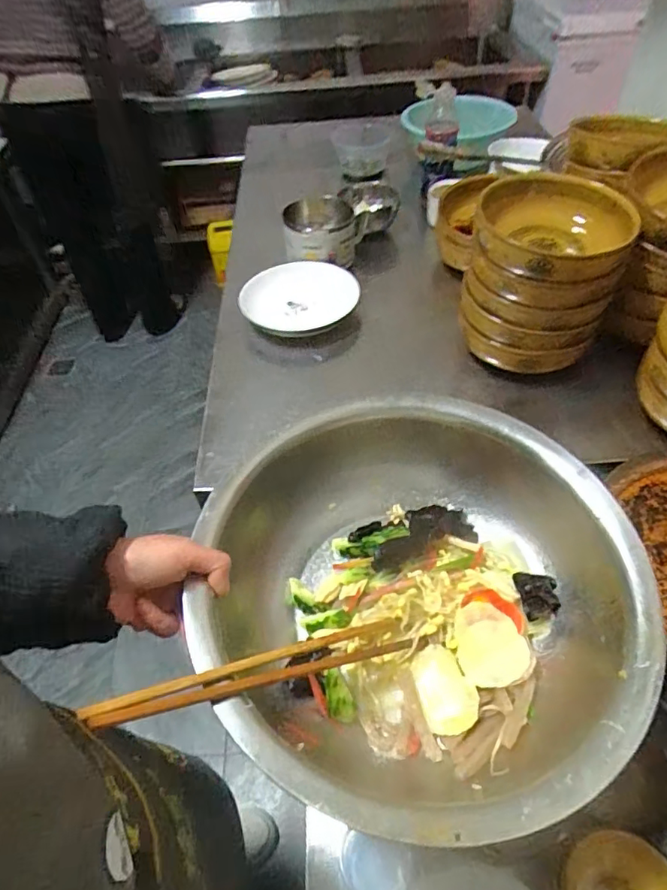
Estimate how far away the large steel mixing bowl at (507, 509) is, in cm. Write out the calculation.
Edges: (184, 628), (664, 628)
Real size: about 40.8 cm
Size in pixels = 664 - 184 = 480 px
Focal length: about 540 px
Depth = focal length * real size / size in pixels = 540 * 40.8 / 480 = 45.9 cm
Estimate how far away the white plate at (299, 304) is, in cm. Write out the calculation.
Edges: (237, 304), (361, 291)
Real size: about 21.4 cm
Size in pixels = sqrt((361 - 237)^2 + (304 - 291)^2) = 125 px
Depth = focal length * real size / size in pixels = 540 * 21.4 / 125 = 92.4 cm
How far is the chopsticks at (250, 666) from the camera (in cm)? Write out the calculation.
Edges: (87, 726), (419, 639)
Real size: about 24.3 cm
Size in pixels = sqrt((419 - 87)^2 + (726 - 639)^2) = 343 px
Depth = focal length * real size / size in pixels = 540 * 24.3 / 343 = 38.3 cm
